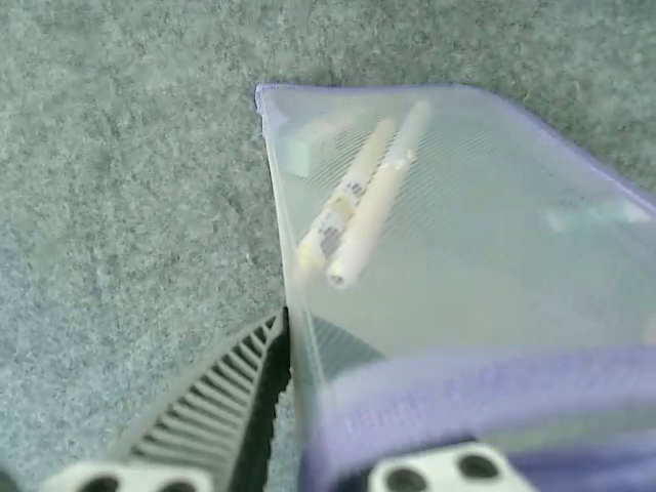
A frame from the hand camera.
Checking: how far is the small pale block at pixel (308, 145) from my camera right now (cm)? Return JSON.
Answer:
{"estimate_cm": 19.4}
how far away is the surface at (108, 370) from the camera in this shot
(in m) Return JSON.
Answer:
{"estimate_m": 0.259}
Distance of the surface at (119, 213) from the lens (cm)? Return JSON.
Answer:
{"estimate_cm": 25.5}
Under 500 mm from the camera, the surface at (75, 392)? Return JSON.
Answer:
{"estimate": true}
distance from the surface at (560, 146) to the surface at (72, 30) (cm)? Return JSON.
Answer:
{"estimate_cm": 26.1}
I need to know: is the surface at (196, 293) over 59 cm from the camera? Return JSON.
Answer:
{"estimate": false}
